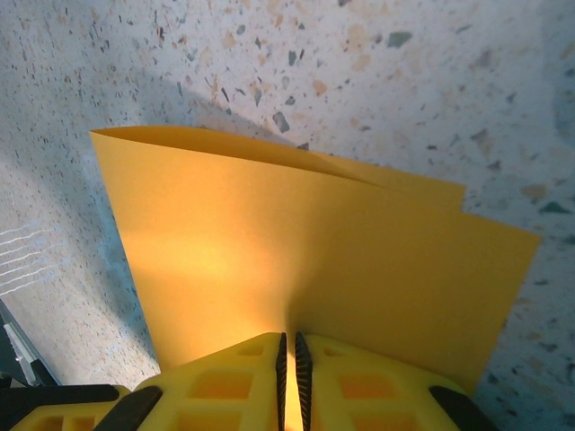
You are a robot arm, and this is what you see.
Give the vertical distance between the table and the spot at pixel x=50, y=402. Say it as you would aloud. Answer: four centimetres
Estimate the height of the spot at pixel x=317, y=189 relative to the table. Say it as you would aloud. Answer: zero centimetres
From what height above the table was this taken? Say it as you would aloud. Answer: six centimetres
